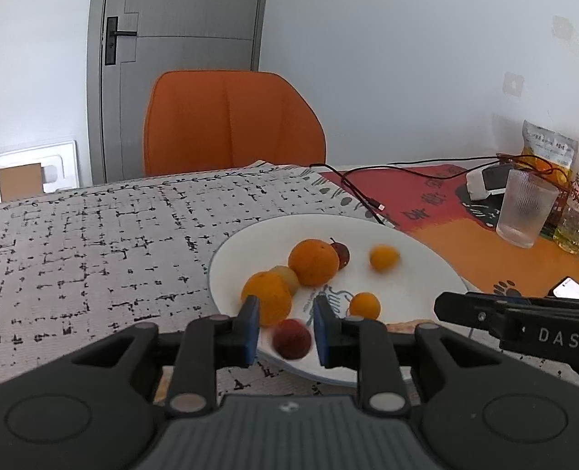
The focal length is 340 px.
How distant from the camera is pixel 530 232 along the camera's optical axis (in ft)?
1.353

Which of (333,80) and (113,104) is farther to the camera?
(113,104)

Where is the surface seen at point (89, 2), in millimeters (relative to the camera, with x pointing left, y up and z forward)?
(906, 1037, 1061)

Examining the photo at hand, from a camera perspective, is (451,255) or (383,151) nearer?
(451,255)

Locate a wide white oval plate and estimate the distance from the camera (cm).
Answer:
(428,265), 29.0 cm

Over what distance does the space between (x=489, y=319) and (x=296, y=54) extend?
1.474 metres

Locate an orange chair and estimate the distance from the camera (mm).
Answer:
(232, 123), 793 mm

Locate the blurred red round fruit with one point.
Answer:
(292, 338)

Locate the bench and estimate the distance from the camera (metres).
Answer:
[63,247], 0.293 metres

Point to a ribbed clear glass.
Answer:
[524, 210]

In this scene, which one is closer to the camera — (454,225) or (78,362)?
(78,362)

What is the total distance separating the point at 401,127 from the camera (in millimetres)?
975

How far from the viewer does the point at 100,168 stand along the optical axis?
4.813ft

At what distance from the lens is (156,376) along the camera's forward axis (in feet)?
0.271

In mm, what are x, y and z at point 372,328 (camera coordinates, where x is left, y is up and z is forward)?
(-24, -27, 95)

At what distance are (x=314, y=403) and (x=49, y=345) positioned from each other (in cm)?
22.7

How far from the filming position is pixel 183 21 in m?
1.340

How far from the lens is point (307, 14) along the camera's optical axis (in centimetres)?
122.1

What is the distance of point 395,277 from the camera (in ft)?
0.988

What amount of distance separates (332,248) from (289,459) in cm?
24.9

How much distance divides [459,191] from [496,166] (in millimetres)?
93

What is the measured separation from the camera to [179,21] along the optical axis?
1.328 meters
